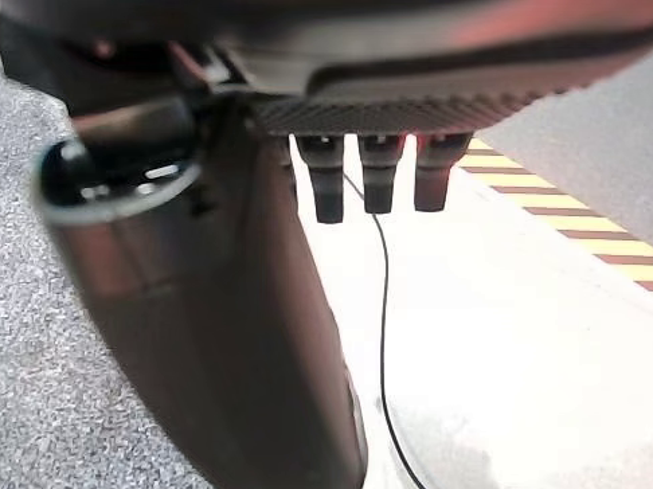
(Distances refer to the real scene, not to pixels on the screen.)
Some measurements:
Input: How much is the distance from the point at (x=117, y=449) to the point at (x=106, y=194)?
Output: 43.1 cm.
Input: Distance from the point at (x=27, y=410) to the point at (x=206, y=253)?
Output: 47.9 cm.
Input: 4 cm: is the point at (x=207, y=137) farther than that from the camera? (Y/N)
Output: Y.
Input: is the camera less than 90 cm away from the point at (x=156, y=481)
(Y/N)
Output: Y.
